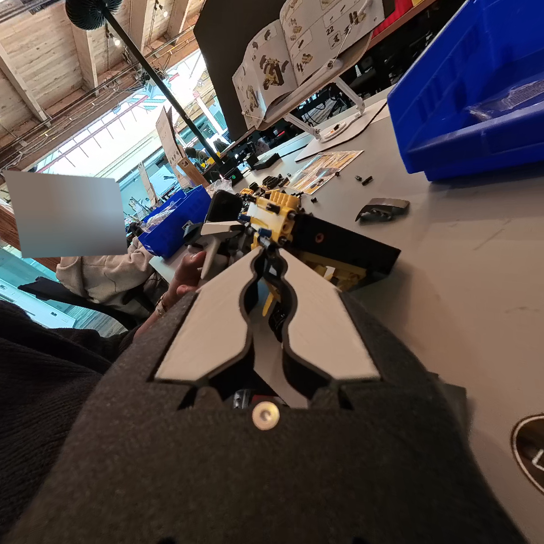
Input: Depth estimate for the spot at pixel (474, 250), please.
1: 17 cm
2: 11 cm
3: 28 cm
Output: 1
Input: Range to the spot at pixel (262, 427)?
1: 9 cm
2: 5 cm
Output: 2
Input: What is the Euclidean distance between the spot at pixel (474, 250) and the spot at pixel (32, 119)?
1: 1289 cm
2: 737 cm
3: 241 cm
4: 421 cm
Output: 2
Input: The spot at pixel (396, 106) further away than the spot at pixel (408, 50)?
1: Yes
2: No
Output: 2
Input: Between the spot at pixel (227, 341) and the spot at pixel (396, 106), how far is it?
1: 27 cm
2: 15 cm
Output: 1
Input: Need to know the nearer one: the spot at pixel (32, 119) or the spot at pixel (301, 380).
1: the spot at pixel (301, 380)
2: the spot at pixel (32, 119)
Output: 1
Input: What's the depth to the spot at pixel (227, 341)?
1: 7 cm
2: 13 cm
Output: 1
